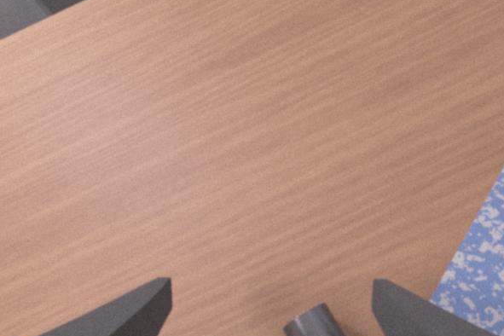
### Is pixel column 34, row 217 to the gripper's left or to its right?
left

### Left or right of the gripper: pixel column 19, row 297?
Pretty sure it's left.

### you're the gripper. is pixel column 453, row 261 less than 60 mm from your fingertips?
No

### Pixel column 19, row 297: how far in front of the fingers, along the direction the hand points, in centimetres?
That'd be 6.6 cm.

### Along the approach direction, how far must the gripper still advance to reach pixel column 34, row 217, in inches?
Looks like 4.0 in.

